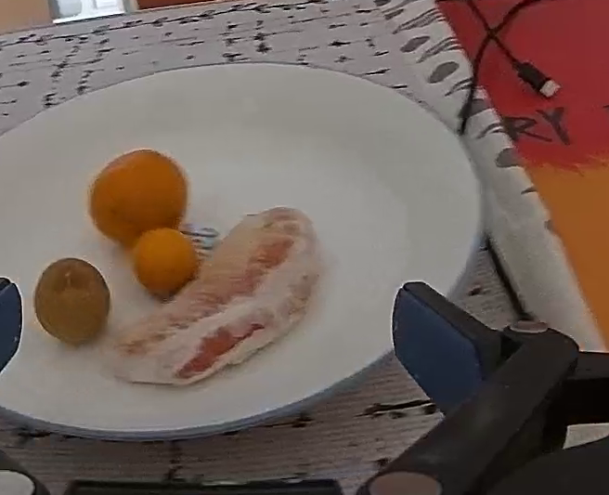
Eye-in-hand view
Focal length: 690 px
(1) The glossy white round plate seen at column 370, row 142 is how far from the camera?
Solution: Roughly 274 millimeters.
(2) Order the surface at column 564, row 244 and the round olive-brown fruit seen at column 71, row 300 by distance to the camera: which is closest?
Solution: The round olive-brown fruit seen at column 71, row 300, I think.
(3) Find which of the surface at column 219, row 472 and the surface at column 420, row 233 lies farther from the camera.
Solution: The surface at column 420, row 233 sits farther back.
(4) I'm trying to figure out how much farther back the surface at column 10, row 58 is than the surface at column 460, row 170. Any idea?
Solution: The surface at column 10, row 58 is farther by 217 millimeters.
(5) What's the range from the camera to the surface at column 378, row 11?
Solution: I'd say 436 millimeters.
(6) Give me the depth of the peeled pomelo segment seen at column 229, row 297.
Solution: The peeled pomelo segment seen at column 229, row 297 sits about 214 millimeters away.
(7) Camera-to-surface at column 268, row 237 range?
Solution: It's 237 millimeters away.
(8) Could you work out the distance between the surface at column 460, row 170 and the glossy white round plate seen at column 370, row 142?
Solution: Around 51 millimeters, point to point.
